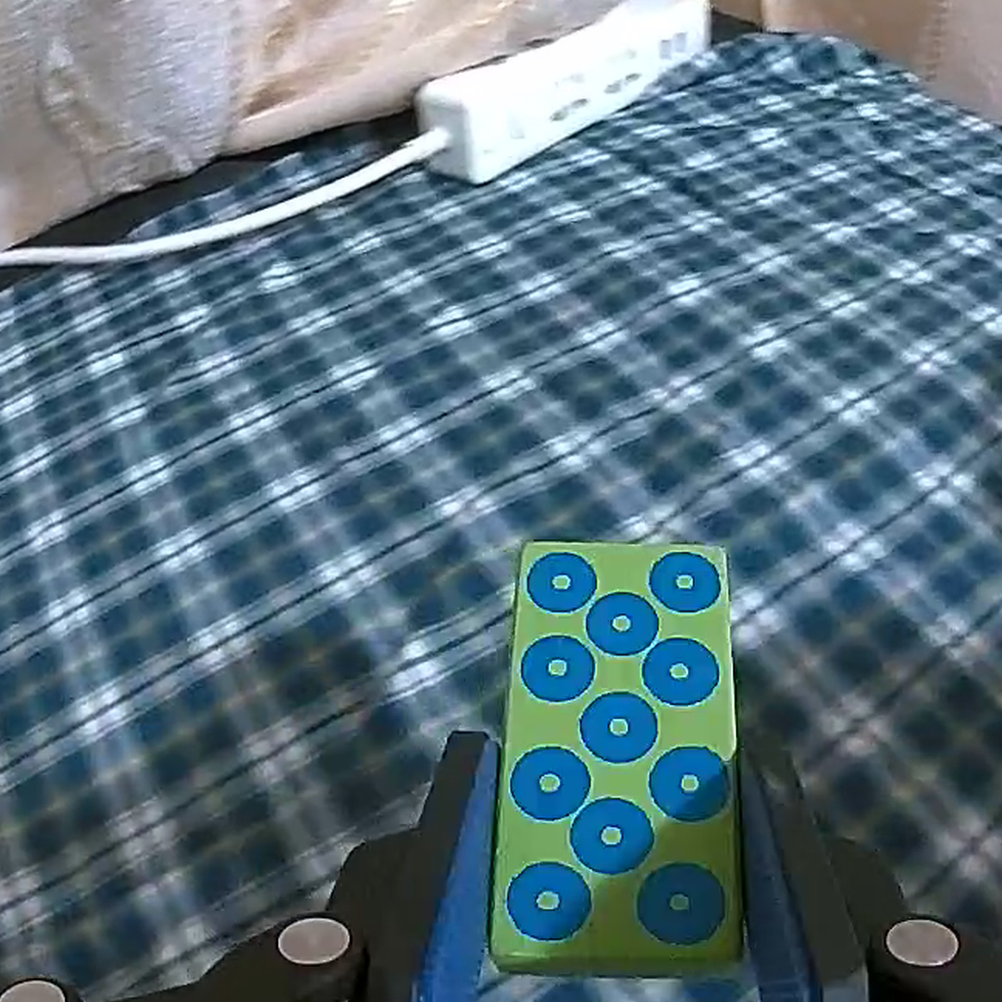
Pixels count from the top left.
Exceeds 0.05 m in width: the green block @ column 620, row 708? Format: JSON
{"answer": false}
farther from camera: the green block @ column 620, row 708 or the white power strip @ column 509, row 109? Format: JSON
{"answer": "white power strip"}
